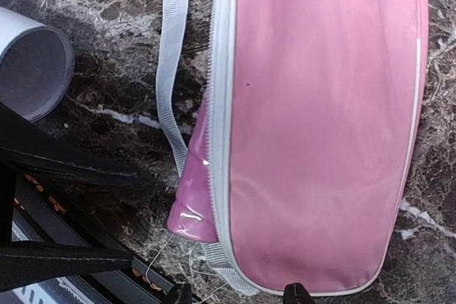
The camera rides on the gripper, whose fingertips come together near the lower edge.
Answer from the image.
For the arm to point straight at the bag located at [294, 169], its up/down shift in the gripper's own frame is 0.028 m up.
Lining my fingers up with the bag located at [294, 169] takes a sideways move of 0.025 m right.
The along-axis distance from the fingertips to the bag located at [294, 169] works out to 0.046 m.
